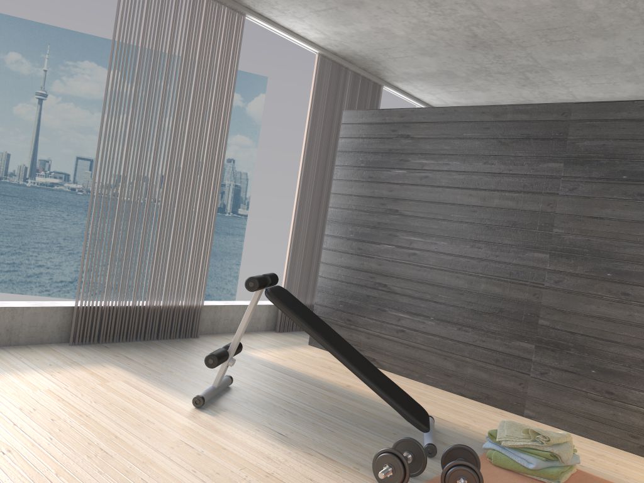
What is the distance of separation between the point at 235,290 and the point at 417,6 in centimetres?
3128

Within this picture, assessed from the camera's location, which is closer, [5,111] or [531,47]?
[531,47]

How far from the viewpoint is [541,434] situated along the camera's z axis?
2.78 meters

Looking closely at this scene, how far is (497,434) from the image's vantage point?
9.43 feet

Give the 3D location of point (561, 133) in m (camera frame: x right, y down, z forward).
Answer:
(1.62, -0.73, 3.76)

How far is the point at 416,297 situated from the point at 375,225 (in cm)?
71

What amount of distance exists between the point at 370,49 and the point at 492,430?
11.8ft

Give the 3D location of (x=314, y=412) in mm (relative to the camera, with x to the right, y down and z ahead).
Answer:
(-46, 990, 3233)

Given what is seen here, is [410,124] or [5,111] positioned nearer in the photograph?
[410,124]

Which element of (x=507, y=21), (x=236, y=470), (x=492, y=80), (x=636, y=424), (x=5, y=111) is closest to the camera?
(x=236, y=470)

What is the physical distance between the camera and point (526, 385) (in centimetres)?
378

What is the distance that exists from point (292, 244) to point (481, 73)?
2.45 metres

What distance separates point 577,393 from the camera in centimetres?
357

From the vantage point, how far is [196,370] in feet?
12.2

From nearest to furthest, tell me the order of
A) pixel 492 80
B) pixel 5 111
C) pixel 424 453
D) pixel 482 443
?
pixel 424 453 < pixel 482 443 < pixel 492 80 < pixel 5 111

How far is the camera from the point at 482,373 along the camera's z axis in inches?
157

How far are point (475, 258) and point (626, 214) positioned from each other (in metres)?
1.03

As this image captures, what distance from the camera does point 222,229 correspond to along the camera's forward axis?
3386cm

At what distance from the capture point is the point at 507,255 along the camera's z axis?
393cm

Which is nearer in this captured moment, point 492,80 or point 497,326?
point 497,326

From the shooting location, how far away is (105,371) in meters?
3.41

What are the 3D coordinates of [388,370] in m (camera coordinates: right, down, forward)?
(0.54, 1.03, 4.49)

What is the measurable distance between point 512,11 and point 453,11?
0.41 m
